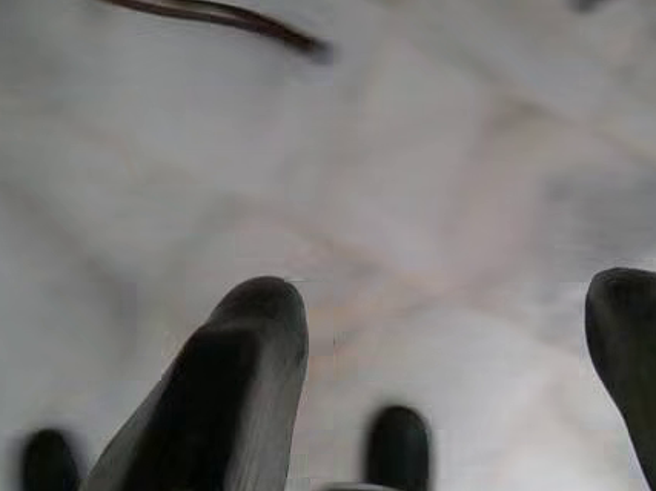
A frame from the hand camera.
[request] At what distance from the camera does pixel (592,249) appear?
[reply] ~72.6 cm.
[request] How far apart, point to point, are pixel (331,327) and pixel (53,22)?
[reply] ~55.2 cm.
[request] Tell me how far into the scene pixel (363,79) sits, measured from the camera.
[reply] ~79.6 cm.
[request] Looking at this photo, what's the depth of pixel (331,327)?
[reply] ~69.1 cm.
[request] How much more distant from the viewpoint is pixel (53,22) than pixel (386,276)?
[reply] ~13.8 cm.
